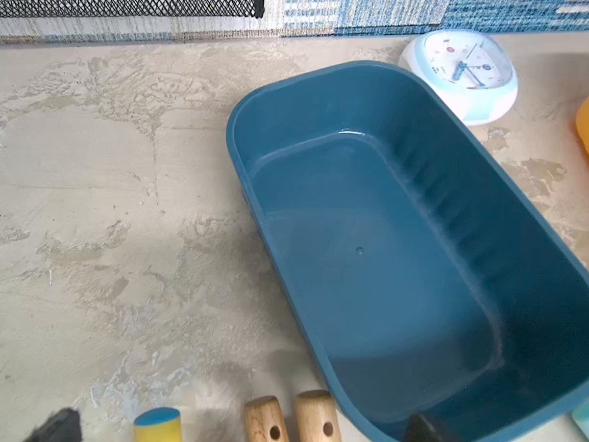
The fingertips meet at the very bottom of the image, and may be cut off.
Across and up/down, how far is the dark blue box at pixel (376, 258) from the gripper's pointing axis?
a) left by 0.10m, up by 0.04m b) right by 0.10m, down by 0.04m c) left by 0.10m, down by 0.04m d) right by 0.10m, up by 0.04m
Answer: b) right by 0.10m, down by 0.04m
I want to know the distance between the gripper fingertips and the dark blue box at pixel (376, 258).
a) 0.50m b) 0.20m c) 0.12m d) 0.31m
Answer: b) 0.20m
